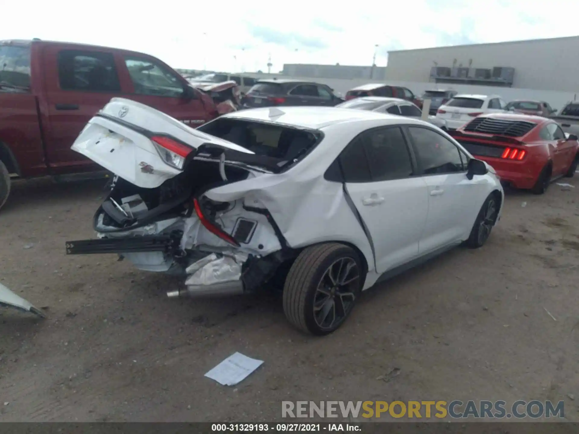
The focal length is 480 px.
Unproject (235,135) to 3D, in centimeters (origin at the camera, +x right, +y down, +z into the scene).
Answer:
(-48, -72, 423)

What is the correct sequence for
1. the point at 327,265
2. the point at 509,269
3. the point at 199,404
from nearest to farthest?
the point at 199,404 < the point at 327,265 < the point at 509,269

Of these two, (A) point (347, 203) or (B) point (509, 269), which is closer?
(A) point (347, 203)

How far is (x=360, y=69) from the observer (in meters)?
60.2

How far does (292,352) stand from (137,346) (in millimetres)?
1094

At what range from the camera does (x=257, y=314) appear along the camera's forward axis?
12.8 ft

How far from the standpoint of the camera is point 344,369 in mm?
3234

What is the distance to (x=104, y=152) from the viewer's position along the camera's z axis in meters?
3.29

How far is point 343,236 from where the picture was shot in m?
3.53

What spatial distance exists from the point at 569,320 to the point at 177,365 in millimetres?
3261

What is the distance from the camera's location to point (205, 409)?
2807mm

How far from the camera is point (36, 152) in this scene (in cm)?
602

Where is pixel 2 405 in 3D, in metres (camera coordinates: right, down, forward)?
(-1.66, 1.09, 2.77)

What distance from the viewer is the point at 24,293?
13.2ft

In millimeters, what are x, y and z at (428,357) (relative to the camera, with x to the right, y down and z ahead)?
(998, 1007, 3430)

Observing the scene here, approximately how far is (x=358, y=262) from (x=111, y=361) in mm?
1897

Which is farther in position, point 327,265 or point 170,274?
point 170,274

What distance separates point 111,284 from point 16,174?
10.6 feet

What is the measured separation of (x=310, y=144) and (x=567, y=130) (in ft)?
41.7

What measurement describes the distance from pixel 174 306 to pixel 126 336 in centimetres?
54

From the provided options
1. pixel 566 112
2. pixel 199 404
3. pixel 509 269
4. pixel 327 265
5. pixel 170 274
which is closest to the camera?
pixel 199 404

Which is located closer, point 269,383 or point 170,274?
point 269,383

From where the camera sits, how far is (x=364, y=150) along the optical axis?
3.81 m
